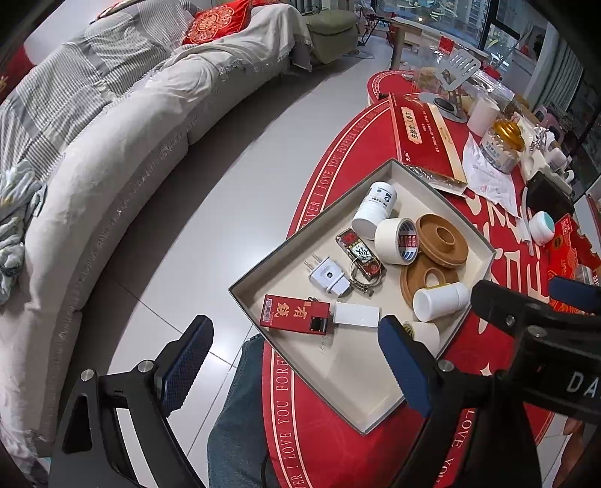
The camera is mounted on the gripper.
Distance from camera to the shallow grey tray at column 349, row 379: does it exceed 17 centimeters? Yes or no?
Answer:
yes
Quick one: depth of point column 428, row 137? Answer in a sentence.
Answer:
Its depth is about 33.7 centimeters.
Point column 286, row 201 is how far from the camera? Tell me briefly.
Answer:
Depth: 85.0 centimeters.
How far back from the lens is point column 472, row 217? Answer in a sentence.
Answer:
It's roughly 29.2 centimeters from the lens.
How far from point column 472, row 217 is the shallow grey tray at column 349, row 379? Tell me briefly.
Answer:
Close to 31.2 centimeters.
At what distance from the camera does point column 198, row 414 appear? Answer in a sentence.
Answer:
It's 56.7 centimeters away.
